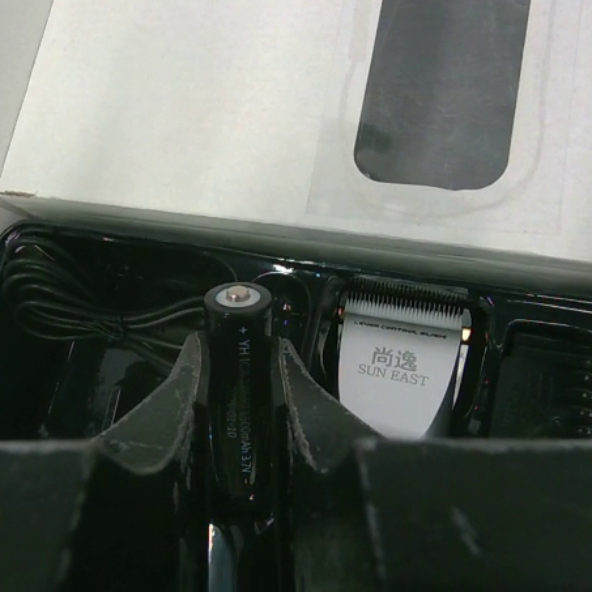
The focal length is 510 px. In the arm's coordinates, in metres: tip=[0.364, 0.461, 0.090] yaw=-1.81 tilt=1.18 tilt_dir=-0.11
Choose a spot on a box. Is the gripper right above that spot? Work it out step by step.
Box: pixel (197, 102)
Where the gripper would land: (245, 350)
Error right in the picture ≈ -0.018 m
Error up in the picture ≈ 0.091 m
Picture right, in the arm's axes = (cos(yaw), sin(yaw)) = (cos(-1.81), sin(-1.81)) = (-0.237, -0.972)
Picture up, in the arm's axes = (-sin(yaw), cos(yaw)) = (0.972, -0.237)
Move = error right * picture right + error up * picture up = -0.018 * (-0.237, -0.972) + 0.091 * (0.972, -0.237) = (0.093, -0.004) m
Target = tip + move = (0.364, 0.461) + (0.093, -0.004) = (0.457, 0.457) m
Length of the move = sqrt(0.093^2 + (-0.004)^2) = 0.093 m
Lined up (within 0.02 m)? 0.093 >= 0.02, so no
